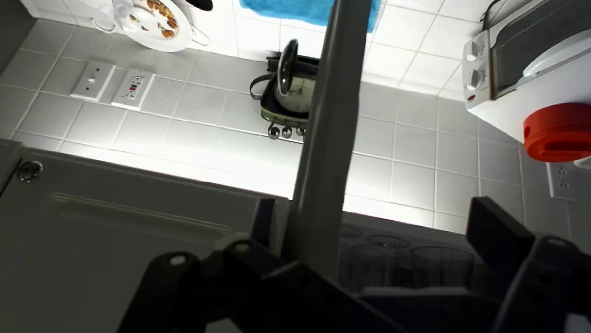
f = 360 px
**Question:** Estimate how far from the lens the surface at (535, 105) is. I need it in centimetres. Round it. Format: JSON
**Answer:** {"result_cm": 66}

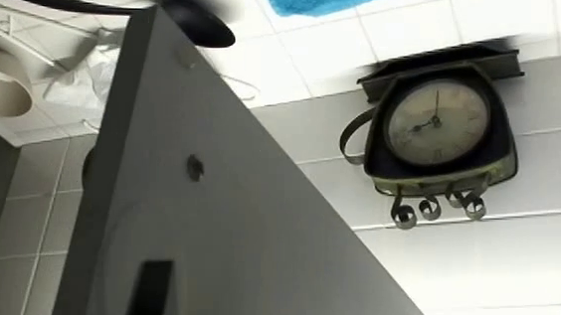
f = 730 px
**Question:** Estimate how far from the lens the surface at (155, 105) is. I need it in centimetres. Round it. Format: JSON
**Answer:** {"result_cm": 23}

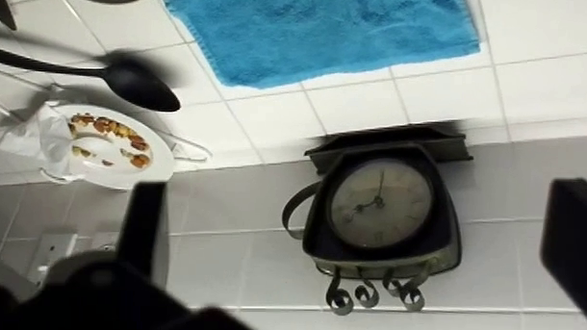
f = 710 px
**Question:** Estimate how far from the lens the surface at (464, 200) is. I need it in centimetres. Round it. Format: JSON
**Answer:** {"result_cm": 89}

